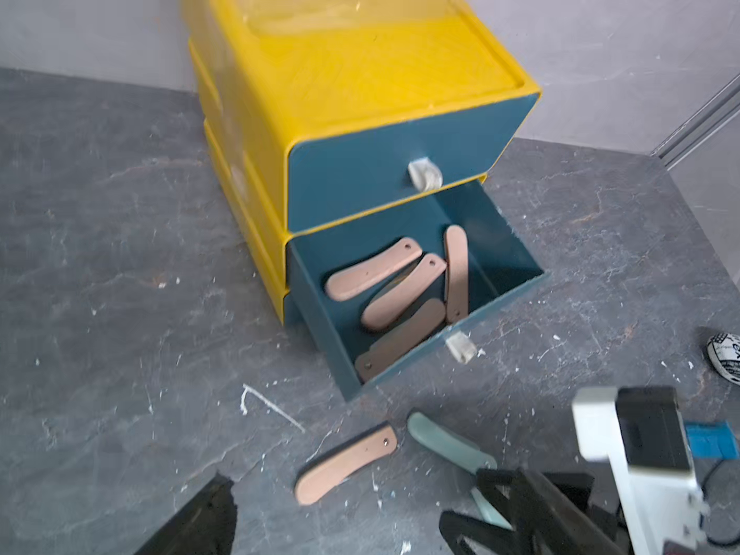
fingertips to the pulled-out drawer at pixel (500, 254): 266 mm.
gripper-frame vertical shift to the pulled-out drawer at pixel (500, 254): Down 21 mm.
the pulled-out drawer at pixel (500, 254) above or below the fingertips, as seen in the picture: Above.
